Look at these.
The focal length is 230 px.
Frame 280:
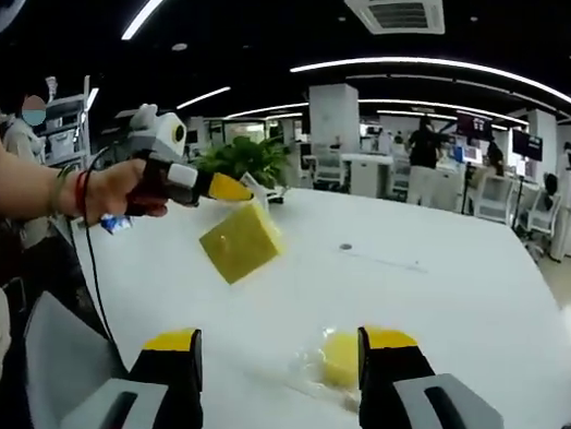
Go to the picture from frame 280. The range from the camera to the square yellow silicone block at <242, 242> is 26 centimeters.
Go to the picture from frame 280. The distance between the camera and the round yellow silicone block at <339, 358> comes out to 26 centimeters.
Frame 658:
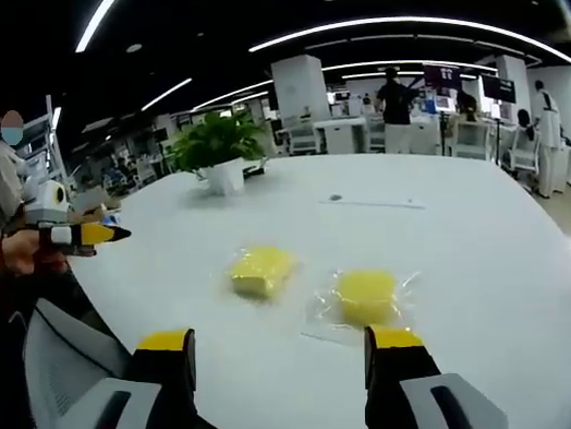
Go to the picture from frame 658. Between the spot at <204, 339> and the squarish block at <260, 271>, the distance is 14 centimeters.
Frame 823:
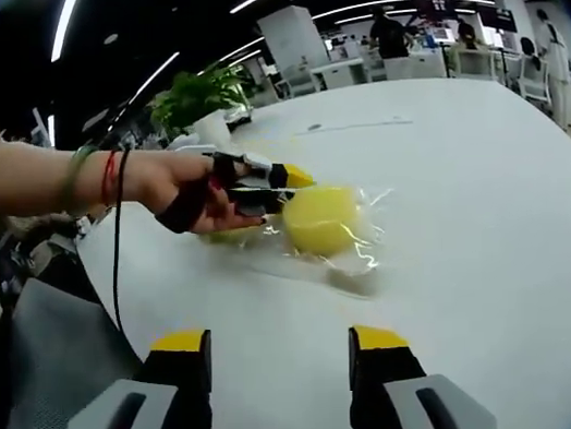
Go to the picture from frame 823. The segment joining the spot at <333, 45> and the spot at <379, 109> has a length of 548 centimeters.
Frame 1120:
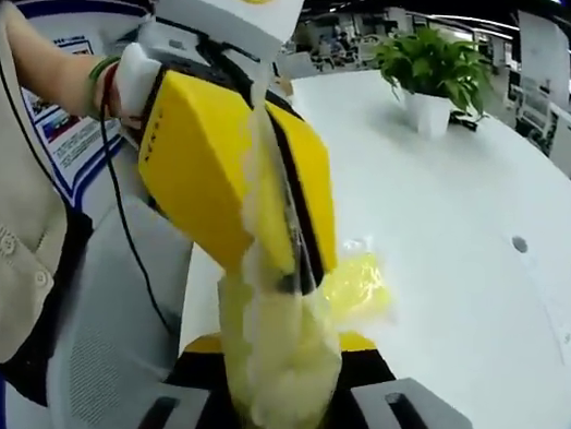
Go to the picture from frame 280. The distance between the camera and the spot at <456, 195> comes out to 252 centimeters.
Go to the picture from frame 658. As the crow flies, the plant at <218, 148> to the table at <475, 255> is 81 centimeters.
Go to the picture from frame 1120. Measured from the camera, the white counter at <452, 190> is 39 centimeters away.
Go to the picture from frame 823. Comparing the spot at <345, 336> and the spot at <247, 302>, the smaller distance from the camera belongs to the spot at <345, 336>.
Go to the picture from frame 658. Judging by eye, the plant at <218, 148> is 78 centimeters from the camera.
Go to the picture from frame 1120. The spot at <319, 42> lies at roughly 450 centimeters from the camera.
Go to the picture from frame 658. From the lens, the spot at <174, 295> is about 39 centimeters away.
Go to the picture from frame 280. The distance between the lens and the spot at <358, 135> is 543 centimeters.
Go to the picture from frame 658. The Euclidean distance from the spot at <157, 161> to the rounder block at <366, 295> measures 611 centimeters.
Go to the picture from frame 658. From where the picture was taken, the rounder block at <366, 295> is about 26 centimeters away.
